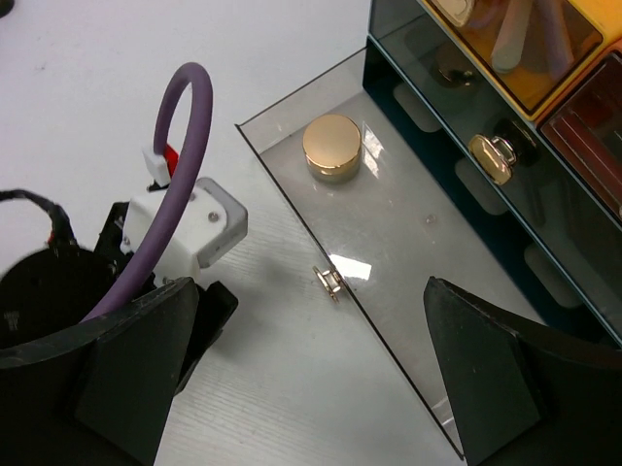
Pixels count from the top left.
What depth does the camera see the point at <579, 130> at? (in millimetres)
Approx. 205 millimetres

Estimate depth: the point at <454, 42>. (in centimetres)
Approx. 24.9 centimetres

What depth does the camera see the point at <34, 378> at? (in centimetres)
Approx. 6.4 centimetres

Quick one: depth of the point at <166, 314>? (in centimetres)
Approx. 12.0 centimetres

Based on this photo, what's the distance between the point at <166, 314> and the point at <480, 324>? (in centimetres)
Approx. 9.2 centimetres

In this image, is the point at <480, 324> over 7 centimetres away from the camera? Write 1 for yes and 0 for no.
1

